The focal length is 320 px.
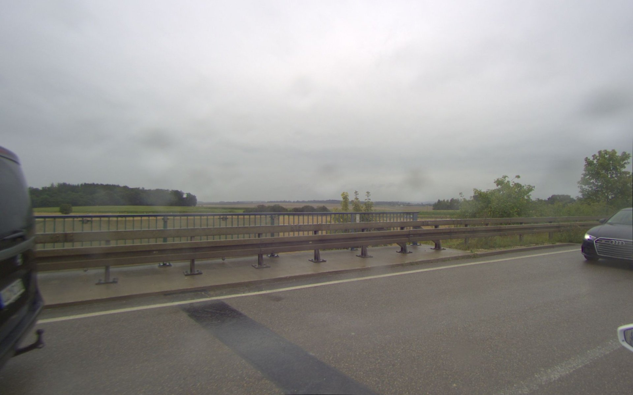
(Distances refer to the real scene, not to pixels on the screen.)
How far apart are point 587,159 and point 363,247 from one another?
25399 millimetres

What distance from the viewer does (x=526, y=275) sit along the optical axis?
6.54 metres

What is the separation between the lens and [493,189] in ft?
61.2

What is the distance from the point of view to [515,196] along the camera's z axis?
692 inches

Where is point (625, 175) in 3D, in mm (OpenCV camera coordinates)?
(21764, -1645, 23061)

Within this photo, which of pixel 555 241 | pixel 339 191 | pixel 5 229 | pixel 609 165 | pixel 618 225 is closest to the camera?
pixel 5 229

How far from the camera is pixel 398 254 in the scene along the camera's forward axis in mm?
8035

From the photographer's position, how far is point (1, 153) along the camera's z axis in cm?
181

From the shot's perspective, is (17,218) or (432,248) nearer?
(17,218)

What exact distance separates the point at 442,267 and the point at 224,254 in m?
4.66

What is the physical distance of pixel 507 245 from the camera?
10.2 meters

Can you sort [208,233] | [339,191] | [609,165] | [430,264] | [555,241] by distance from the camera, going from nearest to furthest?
[208,233] < [430,264] < [555,241] < [339,191] < [609,165]

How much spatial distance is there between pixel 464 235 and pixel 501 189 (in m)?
10.3

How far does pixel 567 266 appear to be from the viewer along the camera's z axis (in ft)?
24.7

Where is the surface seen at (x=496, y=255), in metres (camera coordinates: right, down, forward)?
(4.80, 1.45, 8.80)

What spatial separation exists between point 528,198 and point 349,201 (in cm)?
1021

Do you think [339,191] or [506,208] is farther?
[506,208]

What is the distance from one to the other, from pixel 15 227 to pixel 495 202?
18.7 metres

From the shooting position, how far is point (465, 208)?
18.7 metres

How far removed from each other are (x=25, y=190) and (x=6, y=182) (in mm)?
132

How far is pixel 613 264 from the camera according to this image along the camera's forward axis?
26.2ft

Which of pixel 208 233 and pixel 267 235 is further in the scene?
pixel 267 235

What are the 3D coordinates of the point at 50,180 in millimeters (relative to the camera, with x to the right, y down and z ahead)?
(-1604, -110, 1943)
